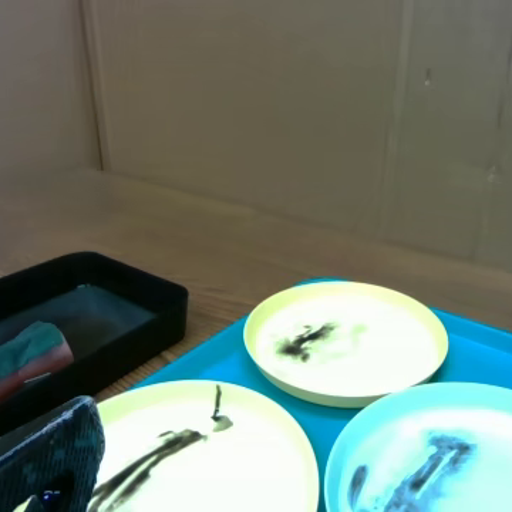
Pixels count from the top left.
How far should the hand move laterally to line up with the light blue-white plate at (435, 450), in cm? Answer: right 7.9 cm
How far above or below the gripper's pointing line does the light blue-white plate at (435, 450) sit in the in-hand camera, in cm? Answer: down 18.3 cm
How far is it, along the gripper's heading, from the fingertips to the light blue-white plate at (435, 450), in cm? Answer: 16.1 cm
